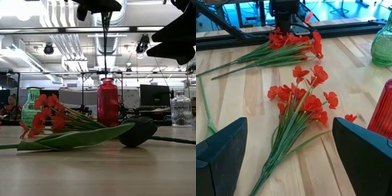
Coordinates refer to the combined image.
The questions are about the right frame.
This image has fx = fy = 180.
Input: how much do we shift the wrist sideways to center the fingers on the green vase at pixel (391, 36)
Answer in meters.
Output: Best guess: 0.248 meters right.
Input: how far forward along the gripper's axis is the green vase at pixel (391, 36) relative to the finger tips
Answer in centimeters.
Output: Approx. 32.5 centimeters.
